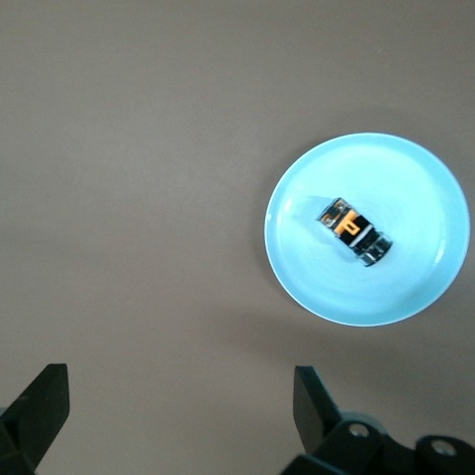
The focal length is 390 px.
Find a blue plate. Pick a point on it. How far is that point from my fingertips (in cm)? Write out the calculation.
Where the fingertips would meet: pixel (180, 386), depth ≈ 16.4 cm
Blue plate: pixel (398, 185), depth ≈ 37.0 cm
Forward = object depth − fingertip depth = 37.0 − 16.4 = 20.6 cm
Right of the fingertips ≈ 19.8 cm
Down from the fingertips ≈ -11.7 cm
Total distance = √(forward² + right² + down²) = √(20.6² + 19.8² + (-11.7)²) = 30.9 cm
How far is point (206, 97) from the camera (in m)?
0.410
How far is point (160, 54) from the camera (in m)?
0.417
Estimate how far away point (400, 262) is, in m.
0.375
